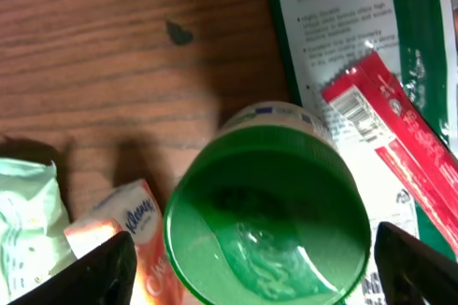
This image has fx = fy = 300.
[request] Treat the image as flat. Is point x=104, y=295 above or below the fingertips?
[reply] In the image, point x=104, y=295 is below the fingertips.
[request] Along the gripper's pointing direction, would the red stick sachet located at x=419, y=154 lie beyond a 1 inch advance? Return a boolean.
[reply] true
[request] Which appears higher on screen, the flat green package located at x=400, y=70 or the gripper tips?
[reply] The flat green package located at x=400, y=70 is higher in the picture.
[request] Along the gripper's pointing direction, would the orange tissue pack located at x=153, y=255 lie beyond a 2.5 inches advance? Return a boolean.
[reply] false
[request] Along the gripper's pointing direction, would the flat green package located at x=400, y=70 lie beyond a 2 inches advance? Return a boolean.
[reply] true
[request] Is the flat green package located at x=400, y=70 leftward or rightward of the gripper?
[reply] That's right.
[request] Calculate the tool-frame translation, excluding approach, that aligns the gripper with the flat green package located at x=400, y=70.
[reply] It's 7.4 centimetres right and 4.2 centimetres up.
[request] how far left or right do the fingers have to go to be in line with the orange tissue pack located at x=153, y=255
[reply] Probably 4.8 centimetres left.
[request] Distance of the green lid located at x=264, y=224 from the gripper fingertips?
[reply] Something like 1.3 centimetres.
